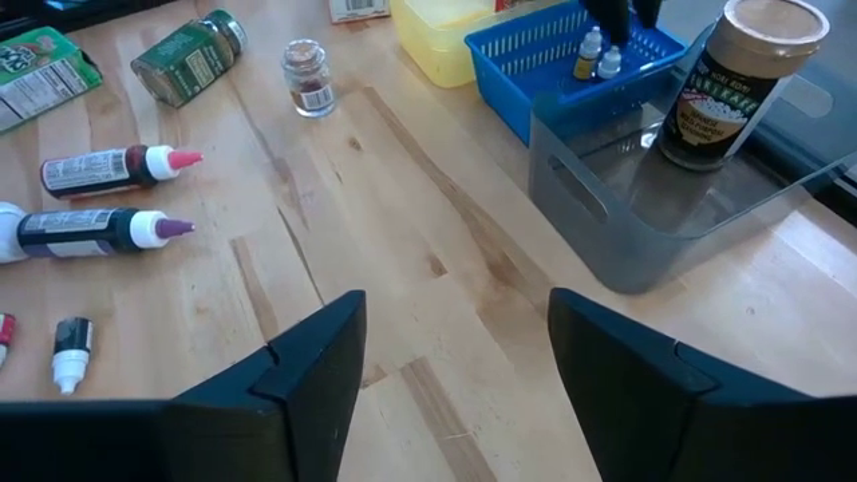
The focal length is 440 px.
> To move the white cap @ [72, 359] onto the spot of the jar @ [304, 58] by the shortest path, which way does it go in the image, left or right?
right
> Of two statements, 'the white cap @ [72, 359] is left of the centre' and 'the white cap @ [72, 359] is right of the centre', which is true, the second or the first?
the first
